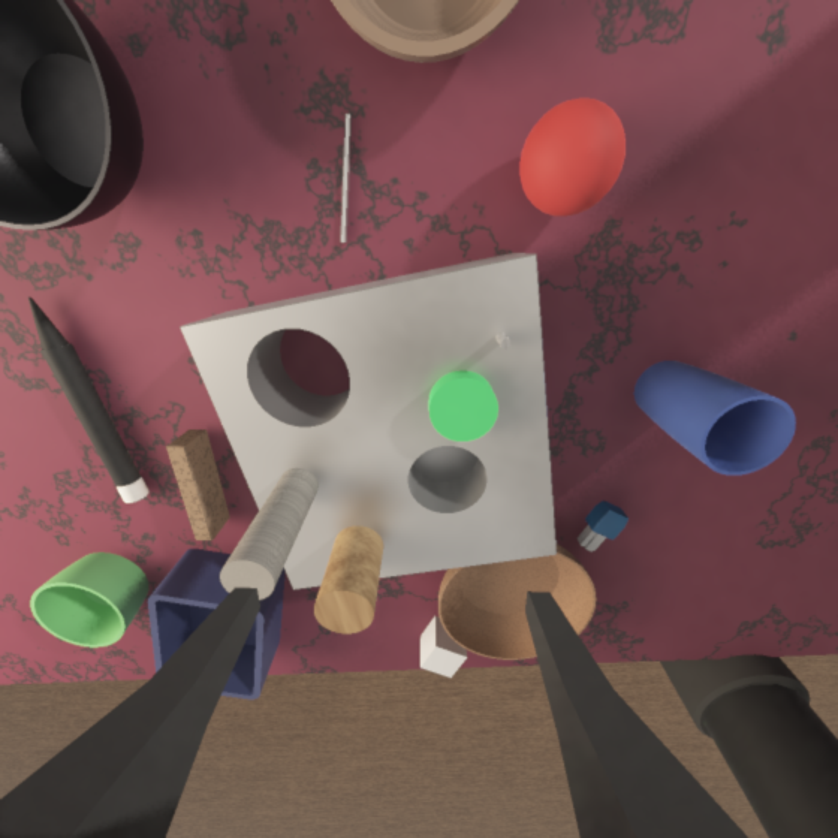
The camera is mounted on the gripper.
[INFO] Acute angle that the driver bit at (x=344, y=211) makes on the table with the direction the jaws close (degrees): 83°
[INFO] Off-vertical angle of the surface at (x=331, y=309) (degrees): 90°
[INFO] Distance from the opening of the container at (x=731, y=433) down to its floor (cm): 6.0 cm
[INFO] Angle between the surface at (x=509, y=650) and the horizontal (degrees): 80°
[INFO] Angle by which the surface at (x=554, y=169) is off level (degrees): 37°
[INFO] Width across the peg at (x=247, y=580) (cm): 2.0 cm
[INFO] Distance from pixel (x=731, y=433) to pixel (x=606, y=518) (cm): 8.7 cm
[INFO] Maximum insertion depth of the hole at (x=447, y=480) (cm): 3.2 cm
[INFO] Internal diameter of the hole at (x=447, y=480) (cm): 4.2 cm
